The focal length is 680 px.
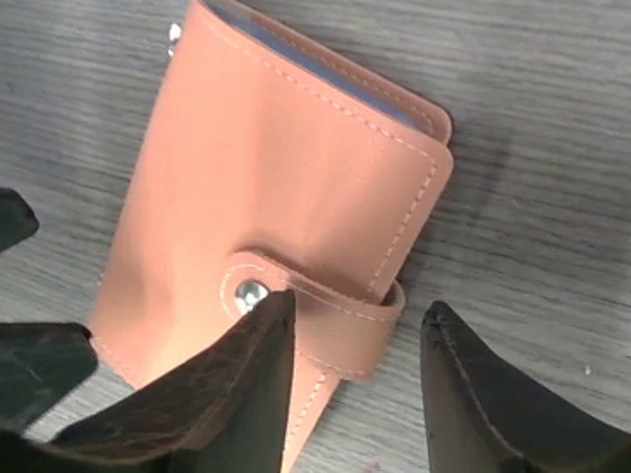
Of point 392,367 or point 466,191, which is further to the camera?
point 392,367

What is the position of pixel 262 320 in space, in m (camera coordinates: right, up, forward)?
(-0.010, -0.016, 0.127)

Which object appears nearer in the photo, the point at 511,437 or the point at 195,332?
the point at 511,437

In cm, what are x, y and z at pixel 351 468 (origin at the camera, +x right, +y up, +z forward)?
(1.0, -6.5, 18.8)

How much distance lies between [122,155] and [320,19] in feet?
0.252

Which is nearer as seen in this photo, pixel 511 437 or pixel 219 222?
pixel 511 437

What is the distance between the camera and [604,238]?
0.452ft

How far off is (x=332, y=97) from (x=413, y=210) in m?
0.029

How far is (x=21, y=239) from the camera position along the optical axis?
214mm

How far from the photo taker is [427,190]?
14.0 cm

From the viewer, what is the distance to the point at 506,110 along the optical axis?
14.2cm

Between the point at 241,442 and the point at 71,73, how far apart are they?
149 mm

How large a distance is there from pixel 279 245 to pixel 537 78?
67 mm

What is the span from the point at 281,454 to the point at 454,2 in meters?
0.101

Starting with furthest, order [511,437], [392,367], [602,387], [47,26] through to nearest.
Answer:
[47,26] > [392,367] > [602,387] > [511,437]

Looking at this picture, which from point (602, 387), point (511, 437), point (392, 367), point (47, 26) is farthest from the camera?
point (47, 26)

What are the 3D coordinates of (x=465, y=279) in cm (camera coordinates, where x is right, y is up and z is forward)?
(3.5, -1.0, 15.6)

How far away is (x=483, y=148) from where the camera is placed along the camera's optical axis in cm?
14.7

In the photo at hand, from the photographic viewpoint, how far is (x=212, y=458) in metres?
0.077

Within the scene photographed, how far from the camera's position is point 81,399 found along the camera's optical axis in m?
0.241

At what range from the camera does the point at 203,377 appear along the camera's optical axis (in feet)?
0.319

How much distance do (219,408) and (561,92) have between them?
95 millimetres

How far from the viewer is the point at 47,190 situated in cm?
22.3
